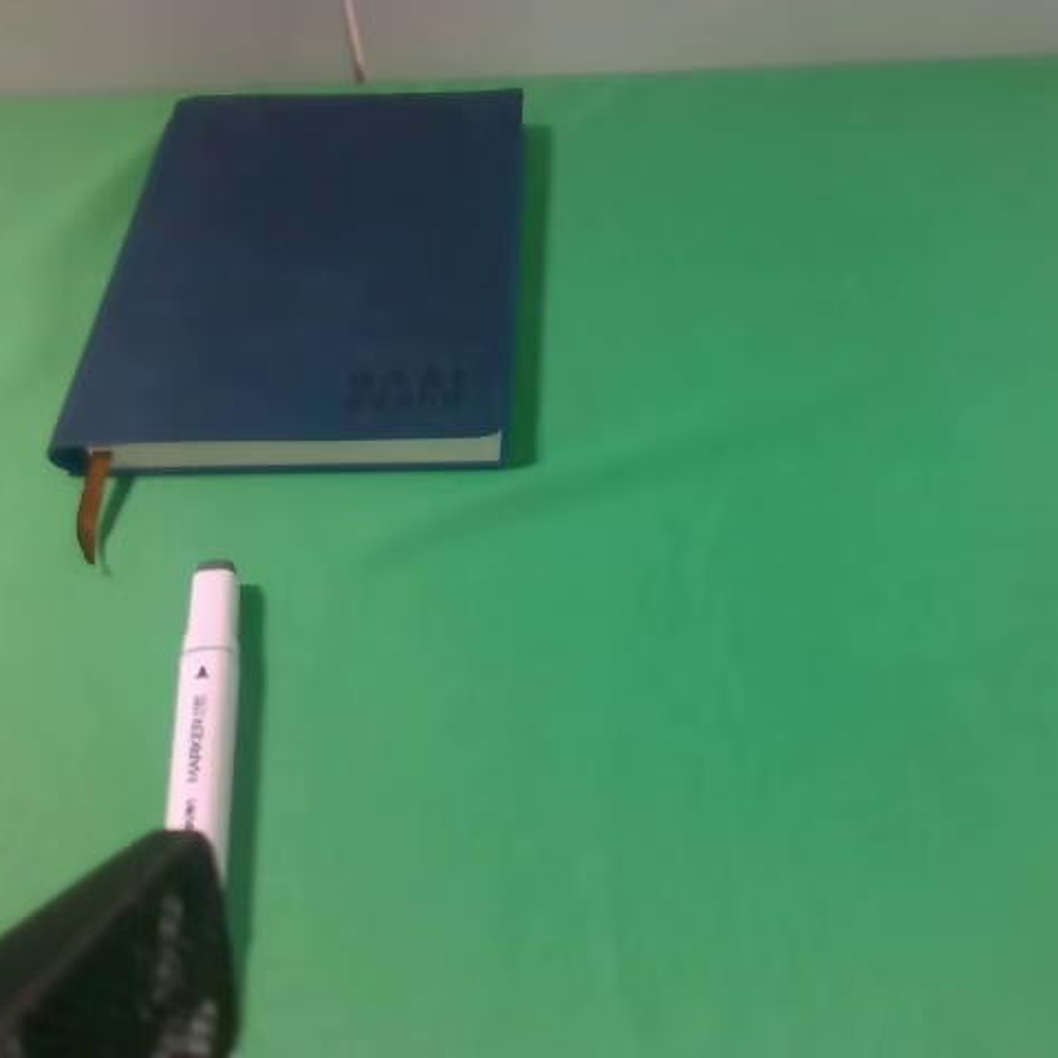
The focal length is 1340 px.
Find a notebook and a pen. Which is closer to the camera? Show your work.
Notebook: pixel (307, 309), depth ≈ 51.3 cm
Pen: pixel (203, 721), depth ≈ 39.7 cm
Depths: 39.7 < 51.3
Closer: pen
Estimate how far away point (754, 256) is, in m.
0.57
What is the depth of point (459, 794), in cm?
40.0
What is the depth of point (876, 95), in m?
0.65
